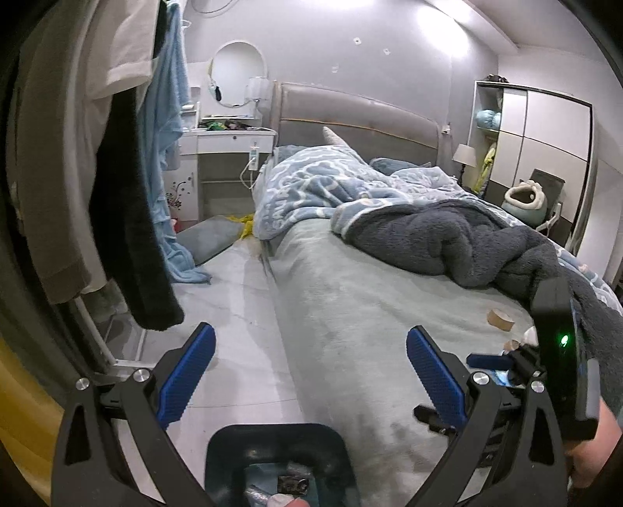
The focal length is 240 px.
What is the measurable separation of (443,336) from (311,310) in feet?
0.84

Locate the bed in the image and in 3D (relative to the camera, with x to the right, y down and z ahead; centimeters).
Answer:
[351, 293], at (7.3, 6.2, 41.5)

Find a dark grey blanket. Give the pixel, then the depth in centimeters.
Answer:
(467,242), 44.3 centimeters

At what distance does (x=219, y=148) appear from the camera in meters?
1.28

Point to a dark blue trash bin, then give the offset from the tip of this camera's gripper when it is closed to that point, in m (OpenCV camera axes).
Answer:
(273,441), offset (-0.058, 0.258, 0.167)

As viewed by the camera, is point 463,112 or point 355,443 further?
point 463,112

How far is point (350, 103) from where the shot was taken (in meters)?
1.51

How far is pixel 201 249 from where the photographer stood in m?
1.20

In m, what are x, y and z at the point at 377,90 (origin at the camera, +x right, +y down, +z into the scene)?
(0.568, -1.407, 1.597)

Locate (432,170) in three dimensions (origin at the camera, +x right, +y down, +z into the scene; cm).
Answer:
(97.7, -69.5, 162.7)

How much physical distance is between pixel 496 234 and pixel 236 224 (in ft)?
4.53

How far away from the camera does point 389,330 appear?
0.33m

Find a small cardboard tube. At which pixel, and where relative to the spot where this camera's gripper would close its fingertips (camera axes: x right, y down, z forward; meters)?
(499, 320), offset (0.343, 0.078, 0.190)

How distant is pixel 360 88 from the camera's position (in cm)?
156.4

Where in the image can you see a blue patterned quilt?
[312, 183]

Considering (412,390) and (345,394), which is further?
(345,394)

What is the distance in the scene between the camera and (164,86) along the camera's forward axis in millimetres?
534

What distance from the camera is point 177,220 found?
1.40 meters

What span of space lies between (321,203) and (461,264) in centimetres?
44.9

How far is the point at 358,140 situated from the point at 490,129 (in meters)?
1.74

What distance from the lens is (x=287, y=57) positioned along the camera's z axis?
4.333ft
